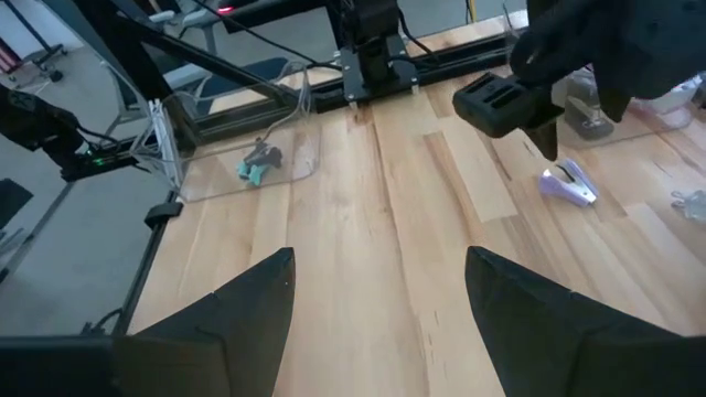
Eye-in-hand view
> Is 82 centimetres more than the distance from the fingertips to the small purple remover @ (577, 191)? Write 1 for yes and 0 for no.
1
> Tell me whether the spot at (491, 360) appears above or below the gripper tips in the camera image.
below
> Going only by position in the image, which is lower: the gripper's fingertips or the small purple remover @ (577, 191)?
the gripper's fingertips
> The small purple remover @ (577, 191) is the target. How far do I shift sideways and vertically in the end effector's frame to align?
right by 23.1 centimetres, down by 6.8 centimetres
